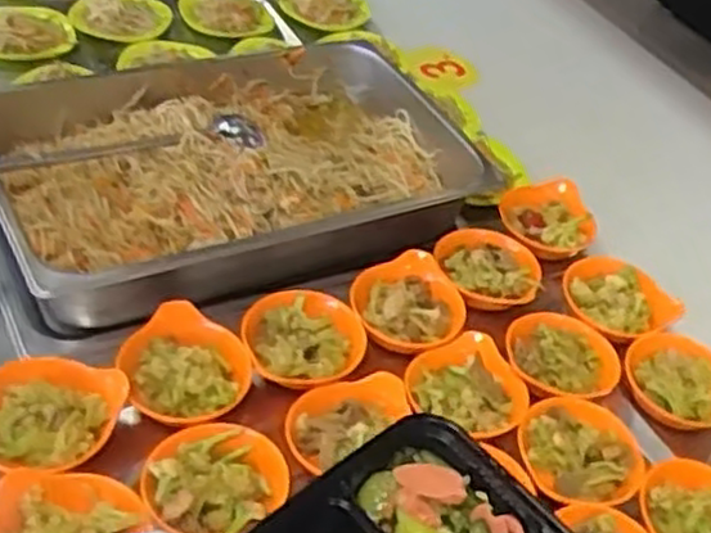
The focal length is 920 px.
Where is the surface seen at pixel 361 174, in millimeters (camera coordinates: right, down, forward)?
(7, -106, 1048)

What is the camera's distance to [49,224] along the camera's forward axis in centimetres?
87.9

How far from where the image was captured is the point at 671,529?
79.9cm

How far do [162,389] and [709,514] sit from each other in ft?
1.619

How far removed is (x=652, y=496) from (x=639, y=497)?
0.038 feet

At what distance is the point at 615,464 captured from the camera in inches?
32.53

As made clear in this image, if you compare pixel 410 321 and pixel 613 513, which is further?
pixel 410 321

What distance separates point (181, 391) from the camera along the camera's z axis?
31.53 inches

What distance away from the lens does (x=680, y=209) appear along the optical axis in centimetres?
134.3

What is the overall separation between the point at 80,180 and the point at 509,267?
451mm

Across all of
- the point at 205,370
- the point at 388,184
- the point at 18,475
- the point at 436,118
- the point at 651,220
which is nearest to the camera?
the point at 18,475

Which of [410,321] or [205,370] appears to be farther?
[410,321]

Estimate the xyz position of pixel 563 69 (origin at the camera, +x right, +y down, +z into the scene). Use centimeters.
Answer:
(41.2, -38.9, 180.5)

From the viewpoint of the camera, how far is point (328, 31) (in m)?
1.282

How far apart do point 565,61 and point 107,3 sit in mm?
939

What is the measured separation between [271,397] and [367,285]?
0.152 m

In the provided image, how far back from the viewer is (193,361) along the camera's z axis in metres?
0.819

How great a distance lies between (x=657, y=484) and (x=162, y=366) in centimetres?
45.4

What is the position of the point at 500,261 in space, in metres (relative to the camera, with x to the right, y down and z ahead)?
(0.156, -0.006, 0.983)

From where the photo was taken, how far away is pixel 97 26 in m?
1.234

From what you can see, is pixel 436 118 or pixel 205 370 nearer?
pixel 205 370

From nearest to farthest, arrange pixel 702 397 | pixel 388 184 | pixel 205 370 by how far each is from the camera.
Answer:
1. pixel 205 370
2. pixel 702 397
3. pixel 388 184

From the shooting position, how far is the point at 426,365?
0.897 m
